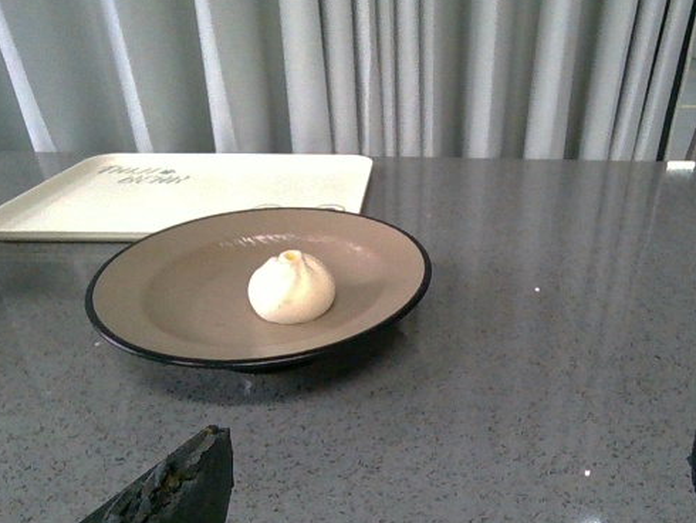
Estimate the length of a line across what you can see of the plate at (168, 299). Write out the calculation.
Actual size ~ 21.5 cm
Edges: (90, 317), (429, 261)
Size in the image = sqrt((429 - 90)**2 + (317 - 261)**2) = 344 px
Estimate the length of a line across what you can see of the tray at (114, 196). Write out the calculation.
Actual size ~ 37.6 cm
Edges: (17, 197), (362, 197)
Size in the image = 362 - 17 = 345 px
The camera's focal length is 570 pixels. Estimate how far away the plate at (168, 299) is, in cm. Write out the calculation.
Depth = focal length * actual size / size in the image = 570 * 21.5 / 344 = 35.6 cm
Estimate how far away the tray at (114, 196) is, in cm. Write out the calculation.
Depth = focal length * actual size / size in the image = 570 * 37.6 / 345 = 62.1 cm
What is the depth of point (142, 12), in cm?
72.4
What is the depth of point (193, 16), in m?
0.735
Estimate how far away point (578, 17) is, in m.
0.704
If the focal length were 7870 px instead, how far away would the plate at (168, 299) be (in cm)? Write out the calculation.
Depth = focal length * actual size / size in the image = 7870 * 21.5 / 344 = 491.9 cm
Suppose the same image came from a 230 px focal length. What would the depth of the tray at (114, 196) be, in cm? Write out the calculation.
Depth = focal length * actual size / size in the image = 230 * 37.6 / 345 = 25.1 cm
